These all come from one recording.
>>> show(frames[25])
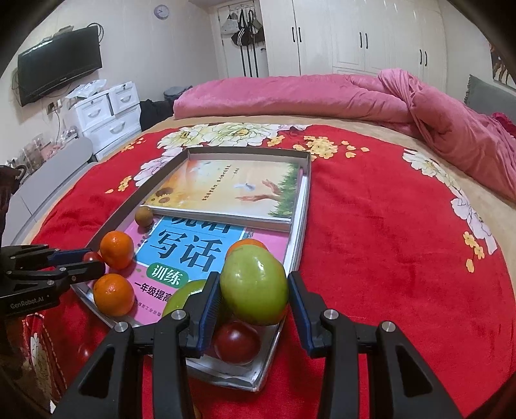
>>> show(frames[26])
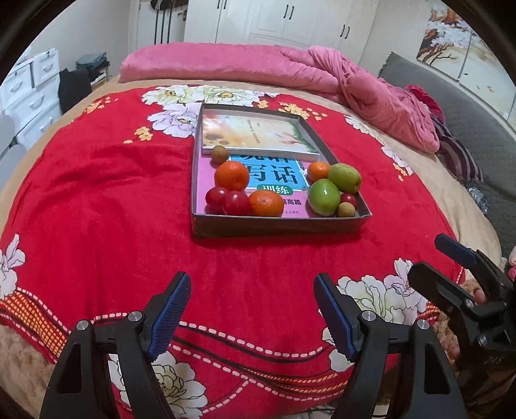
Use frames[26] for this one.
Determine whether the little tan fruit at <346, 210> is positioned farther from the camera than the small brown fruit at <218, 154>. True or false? False
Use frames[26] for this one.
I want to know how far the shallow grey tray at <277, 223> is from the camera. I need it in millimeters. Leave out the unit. 204
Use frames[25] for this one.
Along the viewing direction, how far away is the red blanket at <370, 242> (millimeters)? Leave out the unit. 177
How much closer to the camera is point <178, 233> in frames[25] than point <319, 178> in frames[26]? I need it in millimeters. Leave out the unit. 74
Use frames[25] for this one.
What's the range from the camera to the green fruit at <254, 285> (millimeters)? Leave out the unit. 96
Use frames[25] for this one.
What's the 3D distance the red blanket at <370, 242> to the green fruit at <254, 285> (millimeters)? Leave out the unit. 143
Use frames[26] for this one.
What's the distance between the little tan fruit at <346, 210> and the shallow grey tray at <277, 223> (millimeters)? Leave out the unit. 94
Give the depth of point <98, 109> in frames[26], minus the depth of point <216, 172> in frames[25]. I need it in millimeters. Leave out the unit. 48
